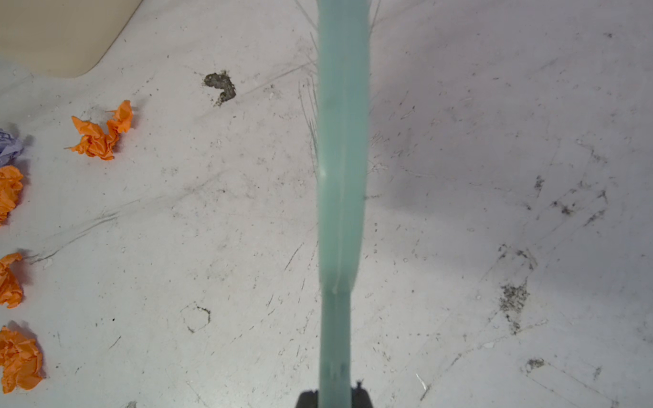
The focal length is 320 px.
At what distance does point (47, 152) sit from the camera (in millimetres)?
296

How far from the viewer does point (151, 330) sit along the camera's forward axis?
24.2cm

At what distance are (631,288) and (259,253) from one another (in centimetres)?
22.8

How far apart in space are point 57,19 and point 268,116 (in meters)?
0.17

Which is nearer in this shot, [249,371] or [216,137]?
[249,371]

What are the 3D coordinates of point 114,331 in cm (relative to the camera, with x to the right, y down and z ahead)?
(-16.5, 9.4, 24.8)

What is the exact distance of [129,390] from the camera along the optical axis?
9.33 inches

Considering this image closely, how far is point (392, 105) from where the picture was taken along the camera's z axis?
0.751 ft

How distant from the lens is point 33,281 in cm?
27.5

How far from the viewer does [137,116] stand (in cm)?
27.9

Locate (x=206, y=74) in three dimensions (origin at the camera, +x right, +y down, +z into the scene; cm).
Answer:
(-9.7, -9.8, 26.9)

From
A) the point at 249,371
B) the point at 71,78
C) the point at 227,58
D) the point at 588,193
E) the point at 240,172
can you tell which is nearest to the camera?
the point at 588,193

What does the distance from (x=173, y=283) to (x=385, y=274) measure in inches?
6.27

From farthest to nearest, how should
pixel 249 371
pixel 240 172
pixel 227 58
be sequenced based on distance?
pixel 227 58, pixel 240 172, pixel 249 371

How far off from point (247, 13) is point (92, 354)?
283mm

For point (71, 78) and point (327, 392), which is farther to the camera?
point (71, 78)

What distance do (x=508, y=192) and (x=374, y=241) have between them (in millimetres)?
88

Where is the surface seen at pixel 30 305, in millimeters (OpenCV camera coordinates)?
(-251, 81, 272)

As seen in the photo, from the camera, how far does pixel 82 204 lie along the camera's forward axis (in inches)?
10.88

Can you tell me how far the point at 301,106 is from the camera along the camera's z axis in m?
0.24

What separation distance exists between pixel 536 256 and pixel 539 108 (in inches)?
3.46

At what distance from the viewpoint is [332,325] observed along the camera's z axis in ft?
0.27

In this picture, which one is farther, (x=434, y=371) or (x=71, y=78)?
(x=71, y=78)
